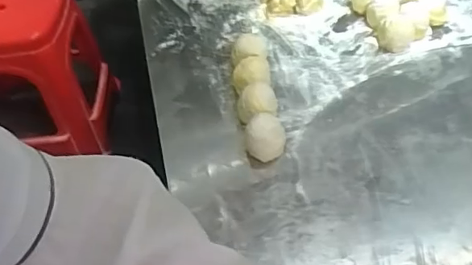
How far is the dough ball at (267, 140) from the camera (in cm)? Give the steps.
Edge pixels: (264, 112), (264, 163)
Real span ≈ 5.9 cm
Span in the image = 163 − 112 = 51 px
Focal length ≈ 500 px
Distance from the camera = focal length × real span ÷ span in the image = 500 × 5.9 ÷ 51 = 57.8 cm
